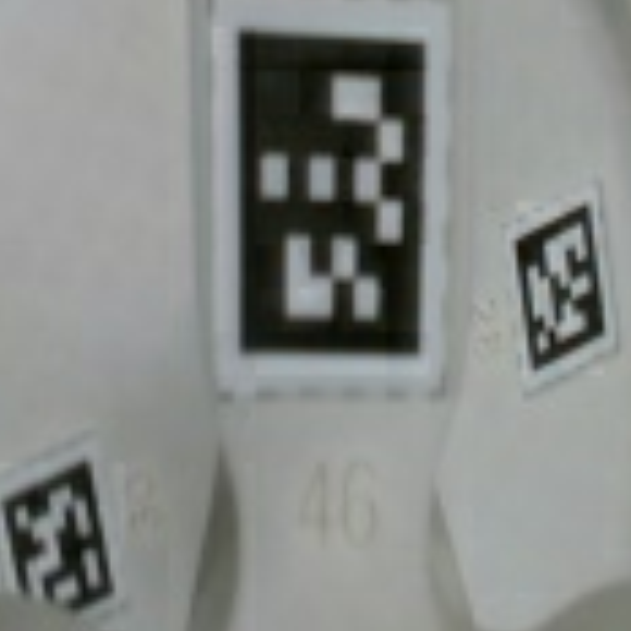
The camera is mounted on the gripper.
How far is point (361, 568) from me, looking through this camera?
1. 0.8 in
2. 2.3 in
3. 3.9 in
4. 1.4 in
3.
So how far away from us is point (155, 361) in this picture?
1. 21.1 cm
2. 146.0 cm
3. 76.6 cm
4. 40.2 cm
1.
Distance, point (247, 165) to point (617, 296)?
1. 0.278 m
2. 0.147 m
2.
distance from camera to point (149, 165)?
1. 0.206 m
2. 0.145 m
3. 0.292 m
1.
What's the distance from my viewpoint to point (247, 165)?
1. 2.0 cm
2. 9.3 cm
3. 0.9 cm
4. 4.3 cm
2.
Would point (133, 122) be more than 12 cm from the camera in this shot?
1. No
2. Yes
2.
